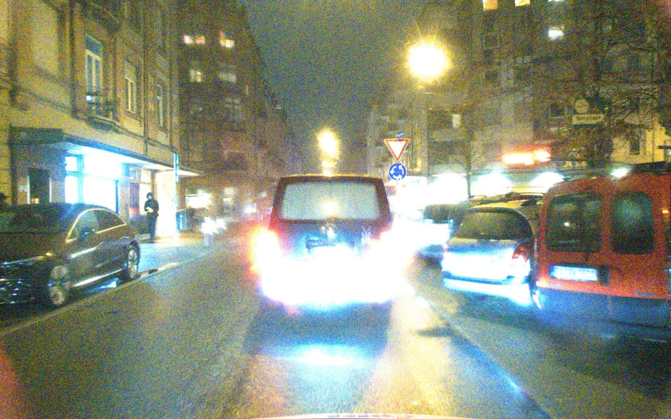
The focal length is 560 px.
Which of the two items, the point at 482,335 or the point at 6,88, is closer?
the point at 482,335

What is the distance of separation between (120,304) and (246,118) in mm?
45484

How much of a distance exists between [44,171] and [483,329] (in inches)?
529

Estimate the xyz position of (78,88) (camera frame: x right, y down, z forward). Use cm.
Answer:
(-832, -356, 1785)

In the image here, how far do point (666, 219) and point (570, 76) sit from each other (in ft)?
47.3

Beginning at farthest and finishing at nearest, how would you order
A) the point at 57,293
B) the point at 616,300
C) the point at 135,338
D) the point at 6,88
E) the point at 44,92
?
the point at 44,92 > the point at 6,88 > the point at 57,293 > the point at 135,338 > the point at 616,300

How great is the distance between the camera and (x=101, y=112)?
2077 cm

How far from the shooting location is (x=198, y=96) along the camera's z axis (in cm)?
4574

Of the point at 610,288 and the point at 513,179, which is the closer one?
the point at 610,288

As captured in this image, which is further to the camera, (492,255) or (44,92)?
(44,92)

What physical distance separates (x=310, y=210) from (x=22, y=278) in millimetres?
4053

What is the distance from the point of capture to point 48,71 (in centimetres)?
1621

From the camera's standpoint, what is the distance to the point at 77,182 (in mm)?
18643

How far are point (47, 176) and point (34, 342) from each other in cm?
1097

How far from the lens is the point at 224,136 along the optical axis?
51708 mm

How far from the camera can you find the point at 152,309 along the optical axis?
8.41m

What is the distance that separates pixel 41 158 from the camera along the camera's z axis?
15414 millimetres

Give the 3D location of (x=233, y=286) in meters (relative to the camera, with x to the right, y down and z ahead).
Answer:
(-2.06, 1.47, 10.86)

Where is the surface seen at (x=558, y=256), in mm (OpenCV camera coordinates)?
(2239, 491, 5818)

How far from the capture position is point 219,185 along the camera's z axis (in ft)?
170

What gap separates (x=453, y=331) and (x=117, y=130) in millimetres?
17074

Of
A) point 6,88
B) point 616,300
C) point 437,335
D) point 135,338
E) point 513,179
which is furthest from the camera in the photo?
point 513,179

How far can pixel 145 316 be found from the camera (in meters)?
7.83
